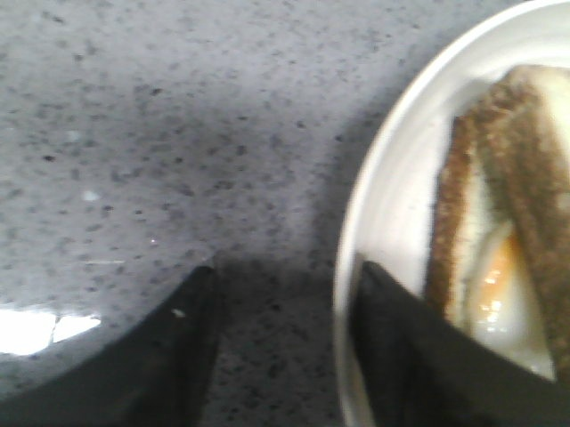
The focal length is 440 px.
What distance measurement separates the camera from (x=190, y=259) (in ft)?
0.410

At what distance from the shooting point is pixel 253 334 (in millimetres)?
127

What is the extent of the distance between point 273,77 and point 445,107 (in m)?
0.056

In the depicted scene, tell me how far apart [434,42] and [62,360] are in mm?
151

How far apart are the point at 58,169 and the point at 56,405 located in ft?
0.245

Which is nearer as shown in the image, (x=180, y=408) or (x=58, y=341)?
(x=180, y=408)

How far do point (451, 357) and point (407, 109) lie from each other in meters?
0.067

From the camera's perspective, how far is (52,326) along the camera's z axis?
11.5 cm

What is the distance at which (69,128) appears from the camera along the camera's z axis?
0.121m

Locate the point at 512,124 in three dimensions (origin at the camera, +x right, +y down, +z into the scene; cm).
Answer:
(6.1, -1.8, 11.8)

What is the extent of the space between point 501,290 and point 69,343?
4.57 inches

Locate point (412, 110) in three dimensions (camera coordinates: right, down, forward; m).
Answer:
(0.036, -0.024, 0.125)

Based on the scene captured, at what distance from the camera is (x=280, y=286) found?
0.428ft

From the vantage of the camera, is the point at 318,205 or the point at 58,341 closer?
the point at 58,341

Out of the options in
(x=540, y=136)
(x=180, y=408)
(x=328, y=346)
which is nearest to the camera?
(x=180, y=408)

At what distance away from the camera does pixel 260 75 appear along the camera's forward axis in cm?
13.7

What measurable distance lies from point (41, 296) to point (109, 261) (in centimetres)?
1.8

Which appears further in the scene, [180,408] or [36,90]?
[36,90]

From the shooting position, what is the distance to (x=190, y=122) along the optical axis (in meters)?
0.130

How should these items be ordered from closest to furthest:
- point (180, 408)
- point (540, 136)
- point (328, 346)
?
point (180, 408) < point (540, 136) < point (328, 346)

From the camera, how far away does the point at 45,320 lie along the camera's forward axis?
0.114 meters

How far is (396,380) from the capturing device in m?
0.086

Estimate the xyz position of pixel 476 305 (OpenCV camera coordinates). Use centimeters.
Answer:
(5.2, 3.1, 12.1)
